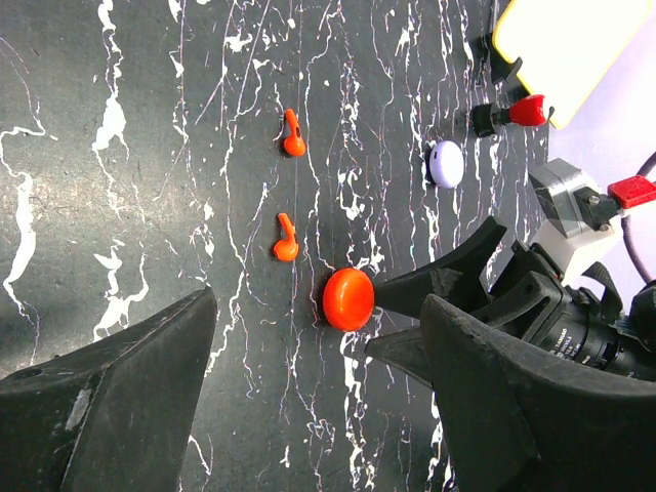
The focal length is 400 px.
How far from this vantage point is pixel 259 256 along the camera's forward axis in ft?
0.89

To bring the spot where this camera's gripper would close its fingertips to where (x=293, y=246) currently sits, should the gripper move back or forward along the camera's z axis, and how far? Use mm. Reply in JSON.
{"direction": "forward", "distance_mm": 124}

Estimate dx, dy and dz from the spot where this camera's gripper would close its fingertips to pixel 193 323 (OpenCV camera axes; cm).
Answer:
(-3.7, 0.4, -2.6)

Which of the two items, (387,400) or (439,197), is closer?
(387,400)

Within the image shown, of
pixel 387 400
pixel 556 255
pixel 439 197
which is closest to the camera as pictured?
pixel 556 255

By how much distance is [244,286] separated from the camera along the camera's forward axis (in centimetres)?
26.1

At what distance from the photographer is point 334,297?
299 mm

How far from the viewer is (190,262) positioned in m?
0.23

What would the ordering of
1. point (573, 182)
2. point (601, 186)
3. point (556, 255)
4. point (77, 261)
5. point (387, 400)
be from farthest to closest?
1. point (601, 186)
2. point (387, 400)
3. point (556, 255)
4. point (573, 182)
5. point (77, 261)

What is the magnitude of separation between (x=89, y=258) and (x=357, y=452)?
0.884 feet

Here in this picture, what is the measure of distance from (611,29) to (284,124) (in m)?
0.59

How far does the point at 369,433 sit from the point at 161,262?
0.803 ft

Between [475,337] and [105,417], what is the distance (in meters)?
0.08

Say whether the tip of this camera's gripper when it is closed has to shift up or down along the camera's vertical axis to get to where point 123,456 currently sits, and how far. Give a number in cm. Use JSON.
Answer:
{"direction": "down", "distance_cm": 2.4}

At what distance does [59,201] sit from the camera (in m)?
0.19

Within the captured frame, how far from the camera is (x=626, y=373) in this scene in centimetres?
26.7

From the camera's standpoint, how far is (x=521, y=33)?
0.48 meters

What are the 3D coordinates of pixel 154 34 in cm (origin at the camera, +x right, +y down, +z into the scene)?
(-9.1, -11.7, 21.7)

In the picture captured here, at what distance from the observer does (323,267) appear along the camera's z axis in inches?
12.30

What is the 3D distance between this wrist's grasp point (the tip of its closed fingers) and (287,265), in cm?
13.9

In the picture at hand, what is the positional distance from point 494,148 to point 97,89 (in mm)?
491

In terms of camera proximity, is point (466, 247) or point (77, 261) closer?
point (77, 261)

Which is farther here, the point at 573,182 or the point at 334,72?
the point at 334,72

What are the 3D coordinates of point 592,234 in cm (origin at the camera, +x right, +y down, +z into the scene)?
(16.8, -0.9, 24.5)

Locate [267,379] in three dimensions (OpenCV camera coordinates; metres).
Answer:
(-0.037, 0.090, 0.275)

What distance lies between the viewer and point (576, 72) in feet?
1.94

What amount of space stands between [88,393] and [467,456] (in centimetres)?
8.7
